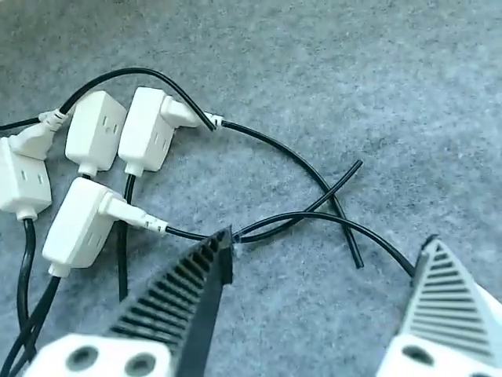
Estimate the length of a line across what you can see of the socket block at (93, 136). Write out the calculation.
Real span ≈ 5.2 cm
Edge pixels: (84, 173), (105, 91)
Span in the image = sqrt((105 - 84)^2 + (173 - 91)^2) = 85 px
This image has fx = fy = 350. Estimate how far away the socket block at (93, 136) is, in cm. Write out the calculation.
Distance = focal length * real span / span in the image = 350 * 5.2 / 85 = 21.4 cm
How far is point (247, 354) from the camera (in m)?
0.181
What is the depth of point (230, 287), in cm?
19.1
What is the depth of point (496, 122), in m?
0.191
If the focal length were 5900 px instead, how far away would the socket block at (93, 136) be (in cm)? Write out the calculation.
Distance = focal length * real span / span in the image = 5900 * 5.2 / 85 = 360.9 cm
